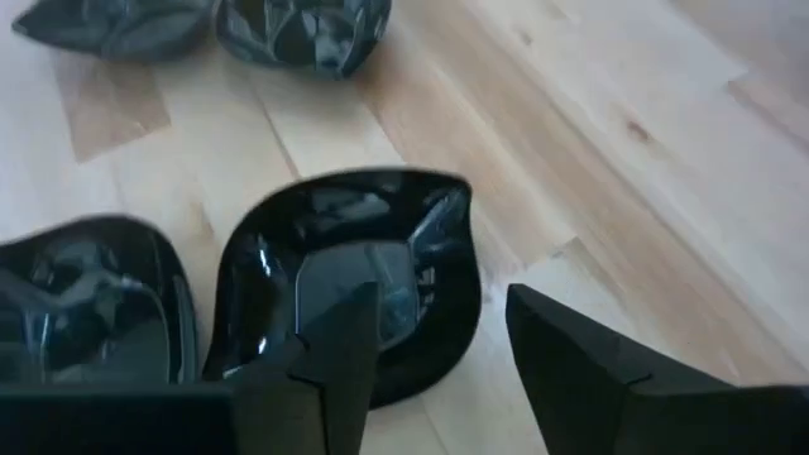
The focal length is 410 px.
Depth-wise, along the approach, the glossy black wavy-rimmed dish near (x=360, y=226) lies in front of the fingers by 4 centimetres.
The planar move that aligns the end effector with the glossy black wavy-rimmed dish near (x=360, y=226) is 3 centimetres to the left and 1 centimetre up.
